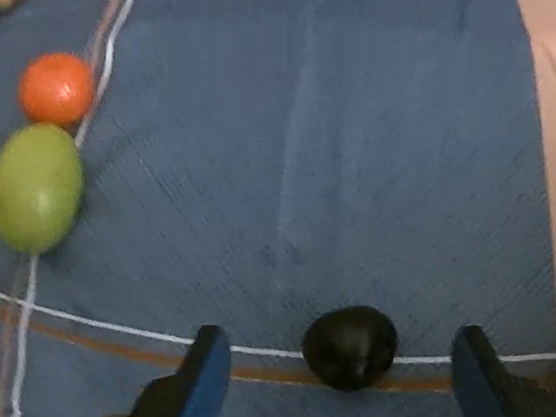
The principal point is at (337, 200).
[request] camera frame is x forward, y right, z down. where is the dark plum, in cm?
[reply] (12.4, 0.3, 3.6)
